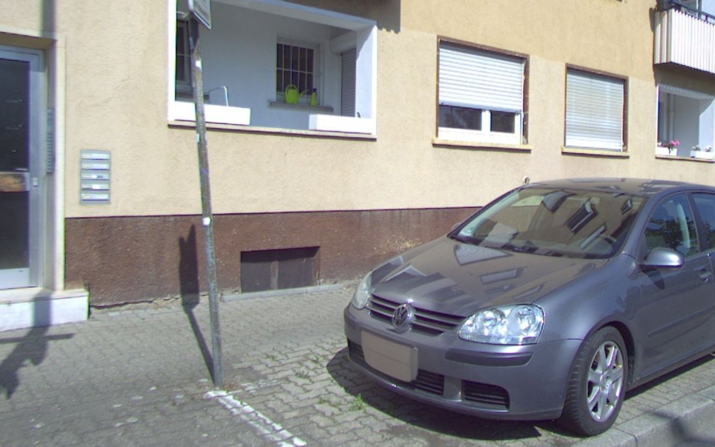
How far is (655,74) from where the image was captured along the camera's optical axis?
11.8 metres

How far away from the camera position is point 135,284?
6.43 metres

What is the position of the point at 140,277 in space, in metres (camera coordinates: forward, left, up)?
(6.45, 2.08, -0.49)

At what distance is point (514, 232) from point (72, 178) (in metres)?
4.01

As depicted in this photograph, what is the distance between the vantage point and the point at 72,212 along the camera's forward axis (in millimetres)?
6050

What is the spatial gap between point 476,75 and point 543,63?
143 cm

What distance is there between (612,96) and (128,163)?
8501 mm

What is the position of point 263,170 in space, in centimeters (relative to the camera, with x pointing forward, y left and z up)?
(713, 102, 57)

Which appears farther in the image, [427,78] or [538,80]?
[538,80]

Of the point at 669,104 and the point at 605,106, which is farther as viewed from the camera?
the point at 669,104

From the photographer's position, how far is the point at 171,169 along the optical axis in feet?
21.5

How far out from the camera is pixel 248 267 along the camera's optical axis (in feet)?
24.0

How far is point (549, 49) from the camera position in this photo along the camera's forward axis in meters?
9.90

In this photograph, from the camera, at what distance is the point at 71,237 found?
6084 millimetres

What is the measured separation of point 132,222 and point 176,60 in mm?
1594

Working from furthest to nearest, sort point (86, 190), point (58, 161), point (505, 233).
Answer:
point (86, 190) > point (58, 161) > point (505, 233)

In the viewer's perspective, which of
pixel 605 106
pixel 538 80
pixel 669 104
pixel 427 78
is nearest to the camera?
pixel 427 78

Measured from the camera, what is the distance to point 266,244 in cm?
721

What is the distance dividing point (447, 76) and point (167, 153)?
4057mm

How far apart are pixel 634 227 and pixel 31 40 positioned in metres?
5.28

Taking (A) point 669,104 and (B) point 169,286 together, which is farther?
(A) point 669,104

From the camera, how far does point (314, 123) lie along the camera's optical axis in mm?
7545

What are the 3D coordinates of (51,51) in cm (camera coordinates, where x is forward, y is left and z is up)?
(598, 275, 151)
